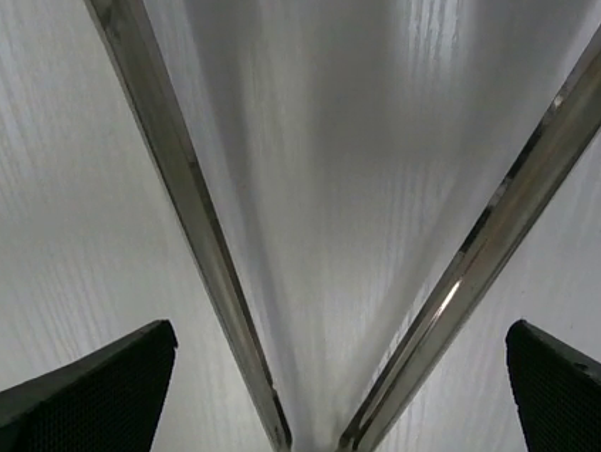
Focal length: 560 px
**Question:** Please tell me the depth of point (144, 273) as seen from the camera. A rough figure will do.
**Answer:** Roughly 171 millimeters.

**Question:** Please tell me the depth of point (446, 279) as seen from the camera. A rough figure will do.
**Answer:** Roughly 165 millimeters.

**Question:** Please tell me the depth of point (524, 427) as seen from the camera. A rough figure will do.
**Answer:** Roughly 127 millimeters.

